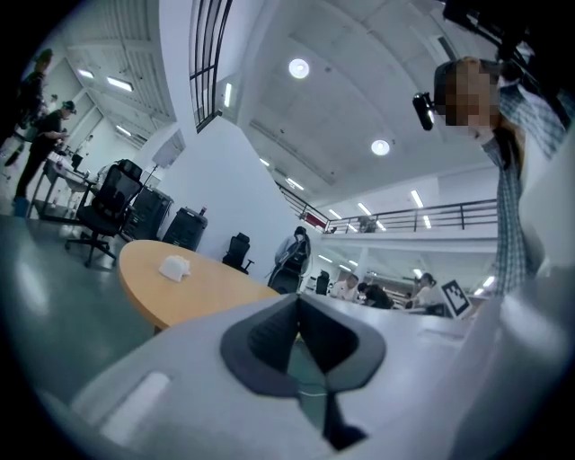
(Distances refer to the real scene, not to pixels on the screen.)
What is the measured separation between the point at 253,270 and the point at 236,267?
0.49 metres

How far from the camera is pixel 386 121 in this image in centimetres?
270.2

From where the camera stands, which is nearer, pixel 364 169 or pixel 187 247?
pixel 187 247

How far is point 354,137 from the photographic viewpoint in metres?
3.77

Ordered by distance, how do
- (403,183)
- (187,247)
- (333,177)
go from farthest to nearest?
(333,177) > (403,183) > (187,247)

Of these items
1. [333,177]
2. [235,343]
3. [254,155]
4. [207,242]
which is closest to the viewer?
[235,343]

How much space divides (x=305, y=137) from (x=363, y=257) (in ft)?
15.48

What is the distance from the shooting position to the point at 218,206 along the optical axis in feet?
8.66

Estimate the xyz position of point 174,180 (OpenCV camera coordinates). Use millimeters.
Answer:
(-2376, -999, 2194)

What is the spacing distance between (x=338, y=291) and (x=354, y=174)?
505.4cm

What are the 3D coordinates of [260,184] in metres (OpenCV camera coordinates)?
(-0.726, -1.049, 3.086)

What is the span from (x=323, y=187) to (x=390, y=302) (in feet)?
19.26

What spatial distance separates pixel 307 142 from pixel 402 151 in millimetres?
3403

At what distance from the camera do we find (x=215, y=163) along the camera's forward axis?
259.9cm

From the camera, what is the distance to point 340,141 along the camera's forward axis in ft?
13.65

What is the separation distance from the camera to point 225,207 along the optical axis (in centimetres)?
271.0

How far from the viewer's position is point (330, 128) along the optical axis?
389.9cm

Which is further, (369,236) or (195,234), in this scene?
(369,236)

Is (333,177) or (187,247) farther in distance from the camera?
(333,177)

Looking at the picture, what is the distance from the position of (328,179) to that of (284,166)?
2.31m

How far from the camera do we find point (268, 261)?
10.222 feet

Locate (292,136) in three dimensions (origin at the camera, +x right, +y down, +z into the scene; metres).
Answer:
(0.067, -3.712, 4.808)

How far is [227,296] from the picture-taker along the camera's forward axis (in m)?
0.51
